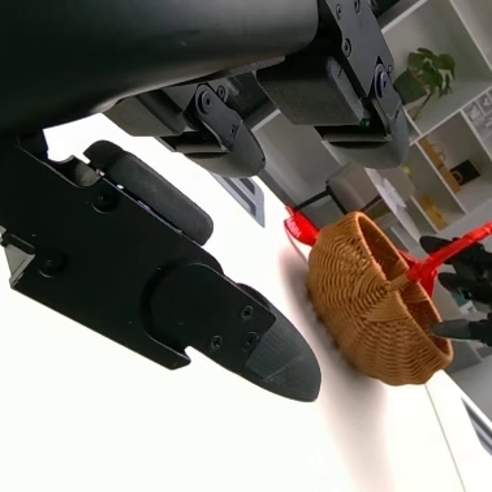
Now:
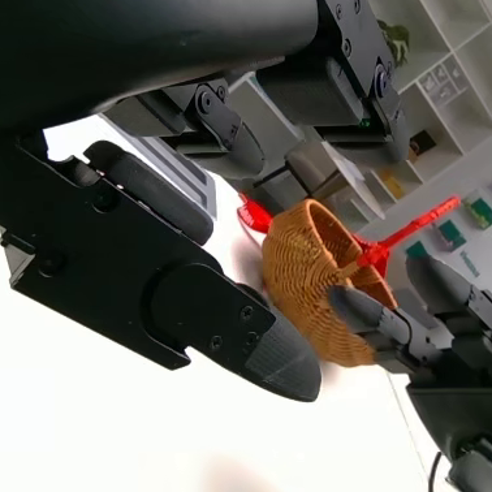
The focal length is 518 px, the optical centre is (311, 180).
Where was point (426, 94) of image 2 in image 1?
[470, 123]
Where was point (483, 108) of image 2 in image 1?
out of view
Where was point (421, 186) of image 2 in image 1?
[463, 217]
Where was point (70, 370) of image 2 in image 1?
[127, 354]
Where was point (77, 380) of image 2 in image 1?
[133, 364]
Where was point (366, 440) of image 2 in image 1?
[410, 462]
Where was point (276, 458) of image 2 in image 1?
[321, 467]
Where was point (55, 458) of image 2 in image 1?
[111, 436]
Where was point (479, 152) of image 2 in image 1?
out of view
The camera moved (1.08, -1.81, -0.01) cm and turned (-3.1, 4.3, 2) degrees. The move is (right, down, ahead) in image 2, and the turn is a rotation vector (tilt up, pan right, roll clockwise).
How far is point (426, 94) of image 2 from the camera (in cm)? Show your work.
Match in image 1: (470, 123)
Lens distortion: small
Without the rotation = (470, 123) rotated by (3.1, -4.3, -2) degrees = (427, 91)
Disparity in y = 91 − 94 = -3 px, too small to triangulate
Depth by eye ≈ 394.4 cm
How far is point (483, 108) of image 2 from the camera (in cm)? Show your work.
Match in image 1: out of view, so can't triangulate
Depth by eye ≈ 402.3 cm
